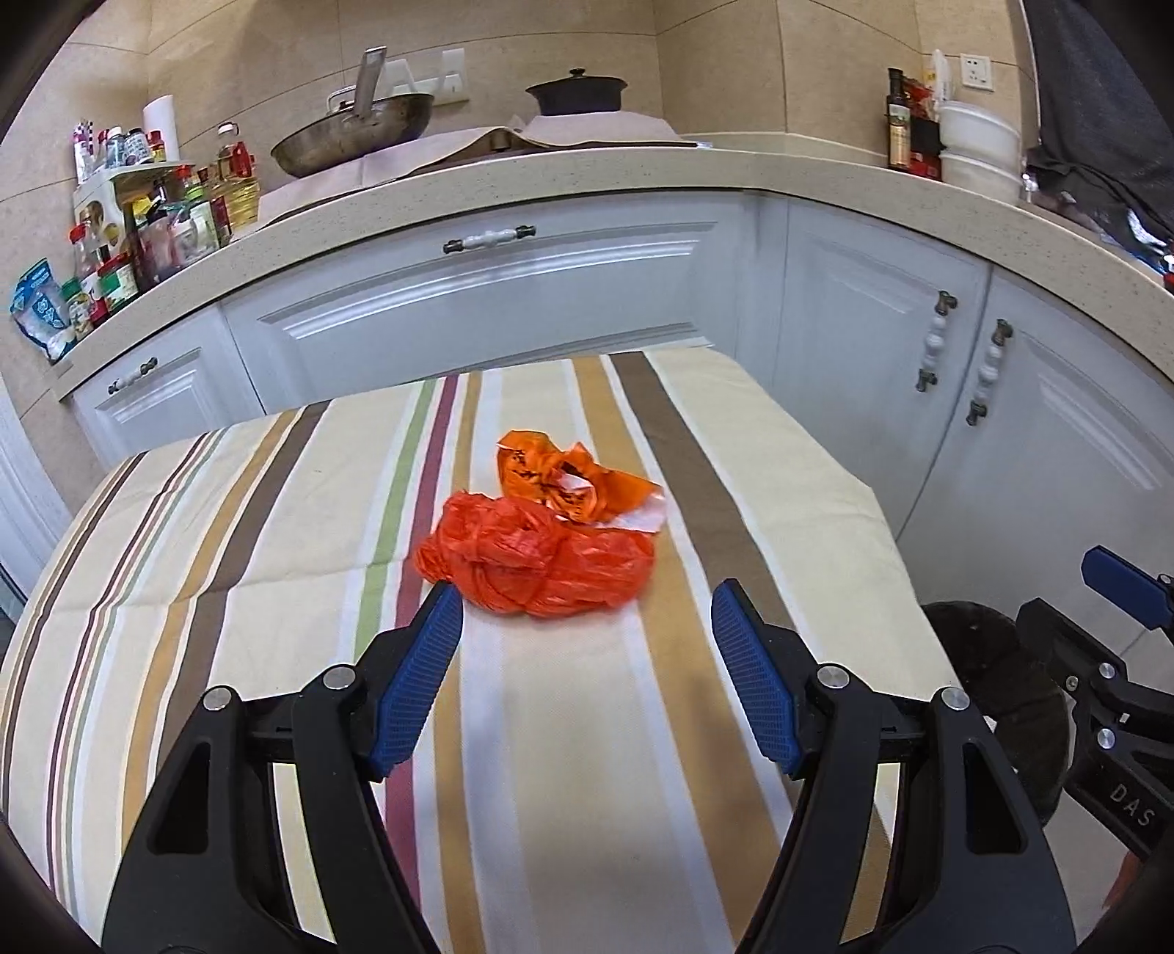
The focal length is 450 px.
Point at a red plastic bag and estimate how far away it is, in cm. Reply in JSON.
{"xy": [511, 558], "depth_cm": 15.7}
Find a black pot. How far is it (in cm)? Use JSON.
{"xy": [572, 94], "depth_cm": 60.6}
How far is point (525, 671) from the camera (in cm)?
16.6
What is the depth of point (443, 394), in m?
0.351
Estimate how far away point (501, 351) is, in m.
0.620
